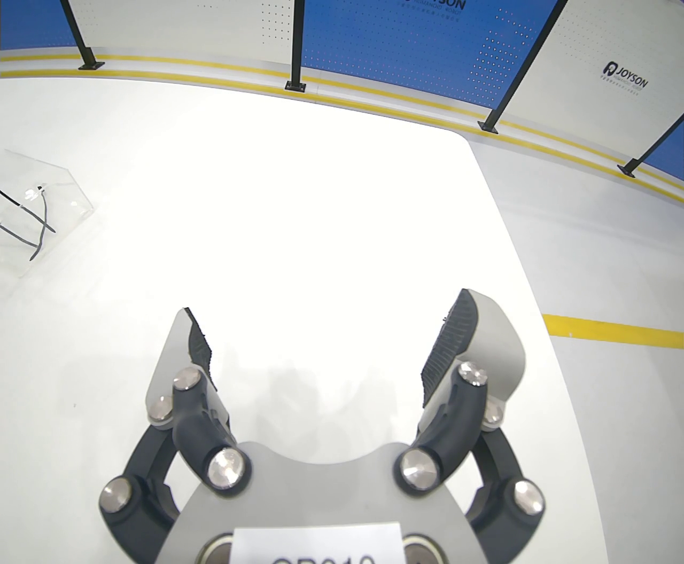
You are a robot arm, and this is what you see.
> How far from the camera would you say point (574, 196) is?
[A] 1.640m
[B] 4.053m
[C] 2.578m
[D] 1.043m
A
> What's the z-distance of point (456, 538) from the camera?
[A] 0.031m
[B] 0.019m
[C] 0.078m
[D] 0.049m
D
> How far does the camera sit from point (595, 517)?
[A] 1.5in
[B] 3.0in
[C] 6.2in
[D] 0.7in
C
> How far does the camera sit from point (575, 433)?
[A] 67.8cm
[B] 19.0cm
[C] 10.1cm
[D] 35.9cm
B
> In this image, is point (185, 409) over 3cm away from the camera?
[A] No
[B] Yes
B
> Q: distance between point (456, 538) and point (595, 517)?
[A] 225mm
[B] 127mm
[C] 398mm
A
